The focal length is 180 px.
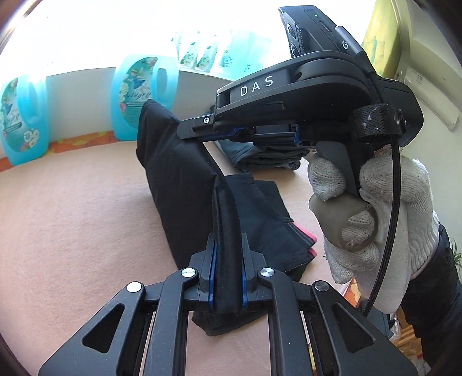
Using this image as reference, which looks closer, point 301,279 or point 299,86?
point 299,86

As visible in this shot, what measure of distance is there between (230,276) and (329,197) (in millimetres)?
69

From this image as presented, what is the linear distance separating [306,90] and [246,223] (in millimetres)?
256

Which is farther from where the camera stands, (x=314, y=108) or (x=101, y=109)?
(x=101, y=109)

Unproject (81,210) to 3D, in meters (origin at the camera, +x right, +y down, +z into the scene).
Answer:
(-0.235, 0.029, 0.212)

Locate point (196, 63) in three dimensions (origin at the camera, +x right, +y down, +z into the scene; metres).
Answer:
(-0.116, -0.480, 0.526)

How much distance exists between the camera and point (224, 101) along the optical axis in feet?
0.33

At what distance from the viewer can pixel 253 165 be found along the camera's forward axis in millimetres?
425

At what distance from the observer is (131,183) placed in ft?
0.96

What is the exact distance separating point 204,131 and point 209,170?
0.03 meters

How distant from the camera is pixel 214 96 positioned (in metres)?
0.51

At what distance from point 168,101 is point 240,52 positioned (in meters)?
0.38

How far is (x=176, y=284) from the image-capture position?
0.07 metres

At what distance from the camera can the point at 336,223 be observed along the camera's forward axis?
85 millimetres

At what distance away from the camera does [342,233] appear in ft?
0.27

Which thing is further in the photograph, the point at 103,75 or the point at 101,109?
the point at 101,109

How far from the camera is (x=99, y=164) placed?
294 mm
